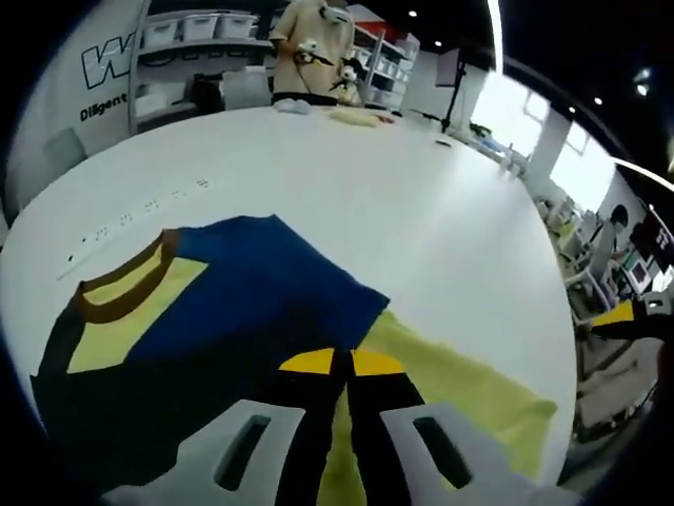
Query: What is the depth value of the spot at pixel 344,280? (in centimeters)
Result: Its depth is about 17 cm.
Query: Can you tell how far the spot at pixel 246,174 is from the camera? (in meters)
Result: 0.29 m or so.
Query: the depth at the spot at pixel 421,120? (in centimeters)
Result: Depth: 151 cm.
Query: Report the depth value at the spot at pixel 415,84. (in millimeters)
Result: Close to 3400 mm.
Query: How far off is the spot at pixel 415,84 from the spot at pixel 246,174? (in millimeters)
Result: It's about 4801 mm.
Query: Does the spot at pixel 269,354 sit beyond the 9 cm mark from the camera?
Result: yes
